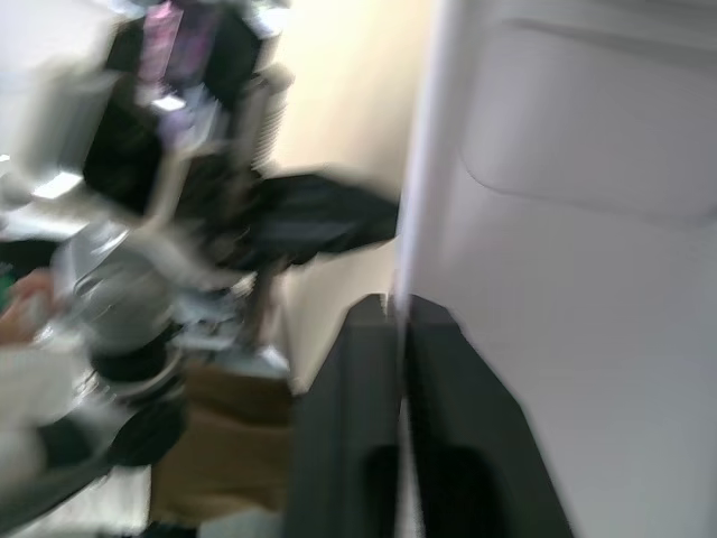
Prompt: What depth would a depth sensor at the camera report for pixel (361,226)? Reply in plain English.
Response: 6.3 in from the camera.

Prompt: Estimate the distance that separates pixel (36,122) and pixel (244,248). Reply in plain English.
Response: That's roughly 3.2 in.

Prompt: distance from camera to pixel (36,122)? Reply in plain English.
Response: The camera is 5.3 in from pixel (36,122).

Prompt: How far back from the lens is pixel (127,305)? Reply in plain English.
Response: Looks like 10.1 in.

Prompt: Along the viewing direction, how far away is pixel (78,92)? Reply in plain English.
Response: Pixel (78,92) sits about 5.4 in away.

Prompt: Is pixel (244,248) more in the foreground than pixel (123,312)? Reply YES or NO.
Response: YES

